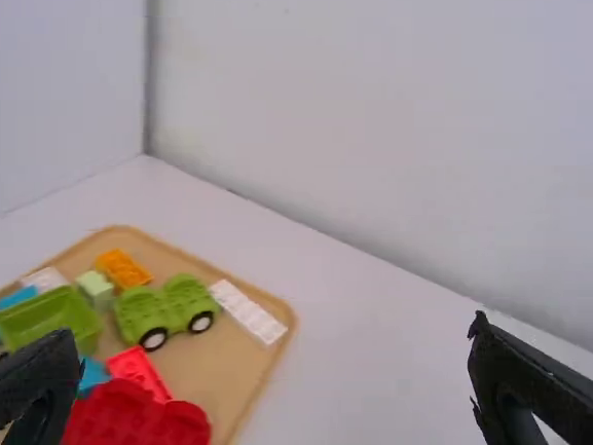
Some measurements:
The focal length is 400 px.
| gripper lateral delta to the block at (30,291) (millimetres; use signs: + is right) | -227 |
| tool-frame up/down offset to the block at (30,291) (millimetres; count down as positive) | 165 |
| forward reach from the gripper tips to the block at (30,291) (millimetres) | 226 |
